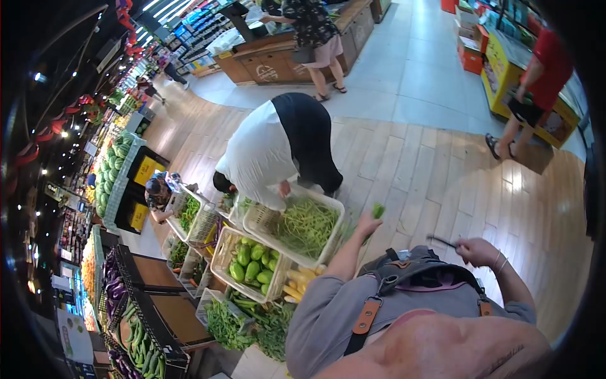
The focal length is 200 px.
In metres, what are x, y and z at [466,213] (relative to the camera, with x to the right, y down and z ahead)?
(1.328, 0.167, 1.181)

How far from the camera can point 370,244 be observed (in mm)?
1405

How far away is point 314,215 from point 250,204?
20.10 inches

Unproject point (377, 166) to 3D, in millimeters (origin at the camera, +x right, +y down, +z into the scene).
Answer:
(628, -228, 1583)

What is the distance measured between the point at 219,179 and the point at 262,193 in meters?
0.29

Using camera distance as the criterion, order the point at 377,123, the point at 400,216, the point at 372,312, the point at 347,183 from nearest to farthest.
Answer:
the point at 372,312, the point at 400,216, the point at 347,183, the point at 377,123

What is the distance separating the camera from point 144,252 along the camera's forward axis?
2.33 metres

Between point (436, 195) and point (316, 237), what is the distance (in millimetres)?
1048

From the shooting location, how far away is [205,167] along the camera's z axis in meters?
2.49

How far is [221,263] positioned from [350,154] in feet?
4.94

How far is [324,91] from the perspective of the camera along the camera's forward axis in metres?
2.03

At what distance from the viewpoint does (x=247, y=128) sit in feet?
2.86

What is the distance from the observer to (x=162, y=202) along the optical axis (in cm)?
193.7

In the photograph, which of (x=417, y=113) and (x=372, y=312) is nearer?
(x=372, y=312)

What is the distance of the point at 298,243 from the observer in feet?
4.89

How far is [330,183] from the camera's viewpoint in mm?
1525

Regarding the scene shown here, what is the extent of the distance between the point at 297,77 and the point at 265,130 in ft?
6.05

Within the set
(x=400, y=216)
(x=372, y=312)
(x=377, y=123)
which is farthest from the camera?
(x=377, y=123)

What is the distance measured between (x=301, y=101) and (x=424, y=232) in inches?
50.44

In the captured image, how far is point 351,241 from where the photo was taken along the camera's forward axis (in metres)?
0.54

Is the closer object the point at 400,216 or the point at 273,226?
the point at 400,216

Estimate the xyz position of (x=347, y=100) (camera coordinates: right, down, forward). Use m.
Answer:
(0.491, -1.053, 1.988)
